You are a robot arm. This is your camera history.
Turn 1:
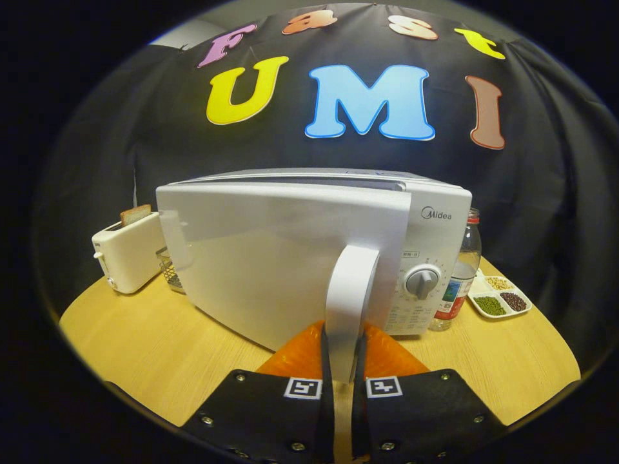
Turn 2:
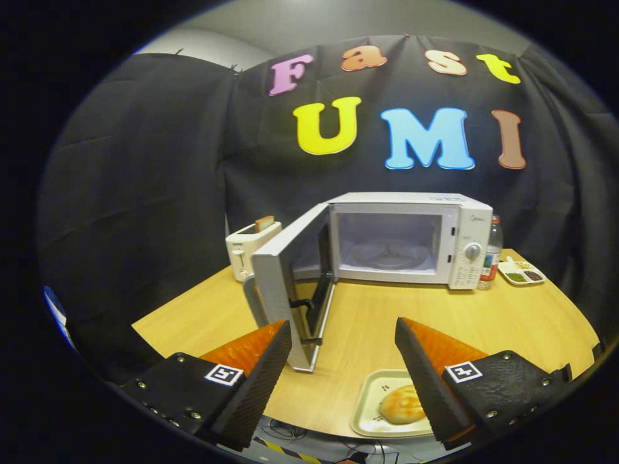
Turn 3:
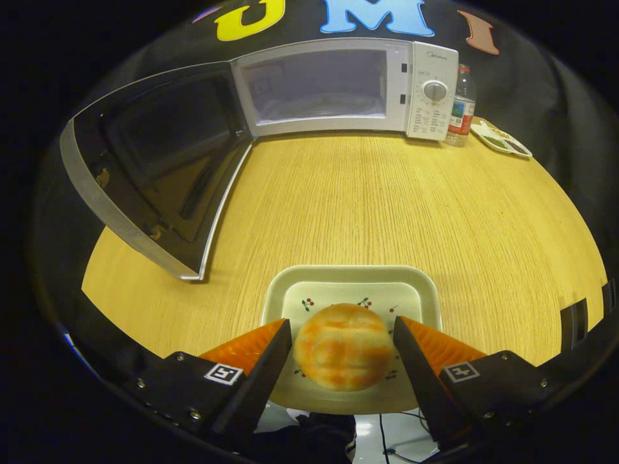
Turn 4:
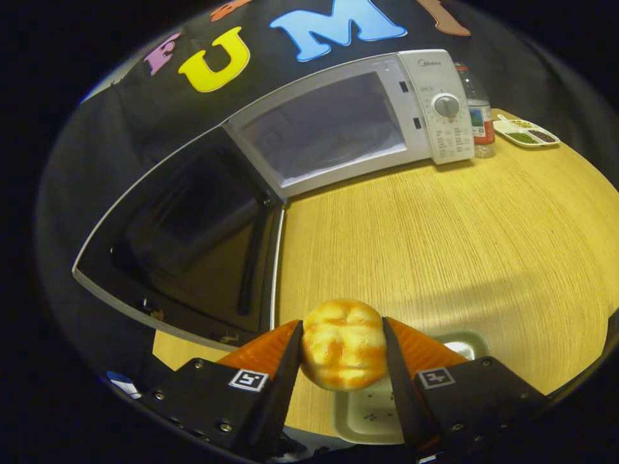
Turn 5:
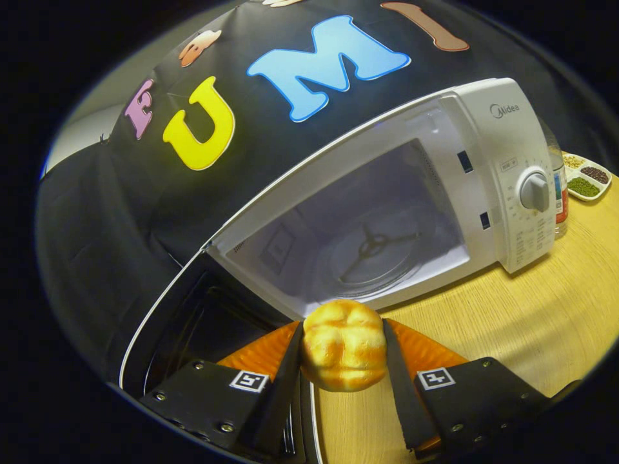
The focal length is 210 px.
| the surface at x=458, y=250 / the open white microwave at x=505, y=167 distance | 5.6 inches |
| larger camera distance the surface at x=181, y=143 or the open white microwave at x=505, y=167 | The surface at x=181, y=143 |
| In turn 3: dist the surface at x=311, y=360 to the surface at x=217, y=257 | 7.0 inches |
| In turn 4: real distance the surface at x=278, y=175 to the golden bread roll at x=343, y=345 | 14.3 inches |
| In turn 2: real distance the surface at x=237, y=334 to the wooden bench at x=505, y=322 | 22.0 inches |
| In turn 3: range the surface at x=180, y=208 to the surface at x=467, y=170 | 15.7 inches |
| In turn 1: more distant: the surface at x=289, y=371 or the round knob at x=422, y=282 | The round knob at x=422, y=282 |
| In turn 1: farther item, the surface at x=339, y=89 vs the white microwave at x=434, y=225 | The surface at x=339, y=89 |
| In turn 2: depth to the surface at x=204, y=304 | 19.6 inches |
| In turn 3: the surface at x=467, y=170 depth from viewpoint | 10.2 inches |
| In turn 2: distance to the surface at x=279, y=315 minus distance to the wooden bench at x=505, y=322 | -1.4 inches |
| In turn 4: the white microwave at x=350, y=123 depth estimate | 11.8 inches |
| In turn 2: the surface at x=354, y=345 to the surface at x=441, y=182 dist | 27.4 inches |
